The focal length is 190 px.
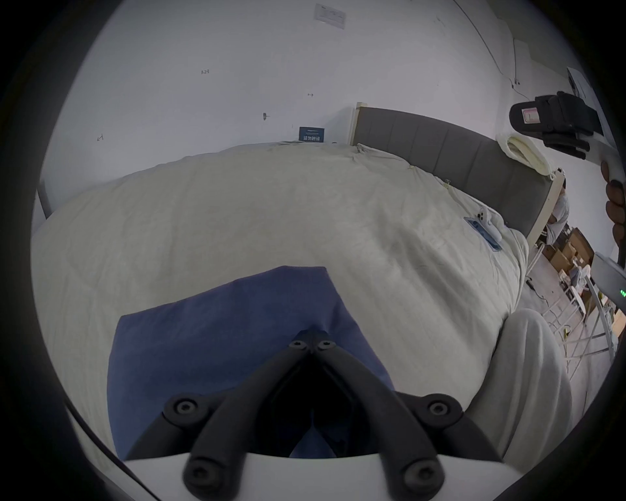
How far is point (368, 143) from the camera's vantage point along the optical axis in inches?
37.65

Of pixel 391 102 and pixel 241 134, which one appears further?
pixel 391 102

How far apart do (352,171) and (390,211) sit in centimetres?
26.6

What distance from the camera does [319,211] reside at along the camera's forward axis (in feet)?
1.148

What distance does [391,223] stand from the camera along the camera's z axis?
0.354 meters

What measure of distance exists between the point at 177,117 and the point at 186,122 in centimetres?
6.3

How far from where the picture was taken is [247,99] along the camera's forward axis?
0.729 m

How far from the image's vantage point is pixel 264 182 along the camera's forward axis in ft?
1.402

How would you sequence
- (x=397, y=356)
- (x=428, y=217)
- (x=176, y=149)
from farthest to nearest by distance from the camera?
(x=176, y=149) > (x=428, y=217) > (x=397, y=356)

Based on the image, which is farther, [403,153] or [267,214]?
[403,153]

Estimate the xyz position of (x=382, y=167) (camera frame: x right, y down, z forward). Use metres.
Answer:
(0.280, -0.340, 0.673)

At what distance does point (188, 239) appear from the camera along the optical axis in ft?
0.806

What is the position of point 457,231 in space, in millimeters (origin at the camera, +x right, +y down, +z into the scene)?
(373, -51, 385)

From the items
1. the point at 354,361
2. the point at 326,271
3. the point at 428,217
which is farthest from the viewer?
the point at 428,217

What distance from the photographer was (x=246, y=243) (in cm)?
25.8

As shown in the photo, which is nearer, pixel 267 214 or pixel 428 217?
pixel 267 214

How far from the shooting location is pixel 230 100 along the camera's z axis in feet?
2.271

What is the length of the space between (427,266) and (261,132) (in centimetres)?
105.8

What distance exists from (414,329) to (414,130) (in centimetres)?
90.6

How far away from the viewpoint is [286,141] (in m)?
0.992

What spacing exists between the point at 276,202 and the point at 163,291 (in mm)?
256

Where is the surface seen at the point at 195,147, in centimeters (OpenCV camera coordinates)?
(-63.2, -55.4, 76.0)

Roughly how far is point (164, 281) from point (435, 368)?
13.39 inches
